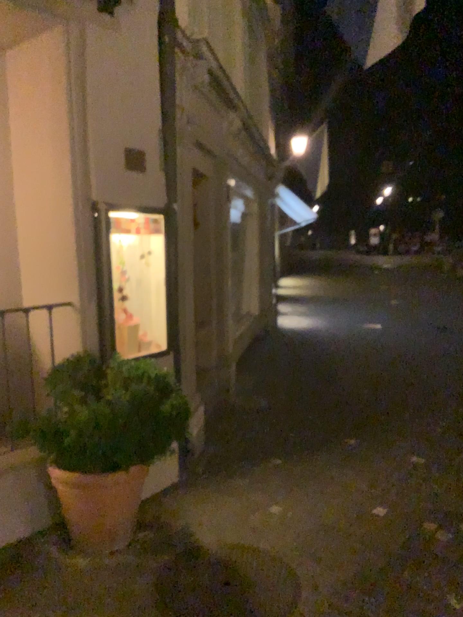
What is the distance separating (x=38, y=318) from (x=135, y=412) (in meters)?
1.22

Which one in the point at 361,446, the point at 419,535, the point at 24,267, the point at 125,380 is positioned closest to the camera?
the point at 125,380

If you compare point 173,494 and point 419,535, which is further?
point 173,494

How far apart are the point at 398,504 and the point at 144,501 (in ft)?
5.50

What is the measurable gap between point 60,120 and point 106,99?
0.30 metres

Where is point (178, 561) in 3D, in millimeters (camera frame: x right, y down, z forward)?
(-275, 1374, 2744)

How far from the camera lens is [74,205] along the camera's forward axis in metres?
3.08

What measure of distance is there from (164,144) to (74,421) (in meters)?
1.92

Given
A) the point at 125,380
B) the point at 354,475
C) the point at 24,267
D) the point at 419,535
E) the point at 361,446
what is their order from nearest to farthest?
the point at 125,380, the point at 419,535, the point at 24,267, the point at 354,475, the point at 361,446

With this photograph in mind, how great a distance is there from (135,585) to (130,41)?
3095 mm

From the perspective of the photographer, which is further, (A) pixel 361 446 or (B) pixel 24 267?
(A) pixel 361 446

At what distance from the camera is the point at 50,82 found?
3127mm

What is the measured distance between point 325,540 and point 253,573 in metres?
0.54

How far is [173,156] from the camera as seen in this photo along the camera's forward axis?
354 centimetres

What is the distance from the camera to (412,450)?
438 cm

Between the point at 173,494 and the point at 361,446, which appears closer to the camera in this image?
the point at 173,494

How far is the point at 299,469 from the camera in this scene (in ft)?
13.1

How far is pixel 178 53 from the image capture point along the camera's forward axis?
358 centimetres

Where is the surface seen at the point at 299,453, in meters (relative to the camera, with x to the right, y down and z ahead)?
(0.57, 1.27, 4.35)

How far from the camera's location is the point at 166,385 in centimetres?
281

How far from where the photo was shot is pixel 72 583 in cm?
256

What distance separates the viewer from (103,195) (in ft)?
10.3

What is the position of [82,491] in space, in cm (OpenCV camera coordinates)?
(-77, 99, 270)
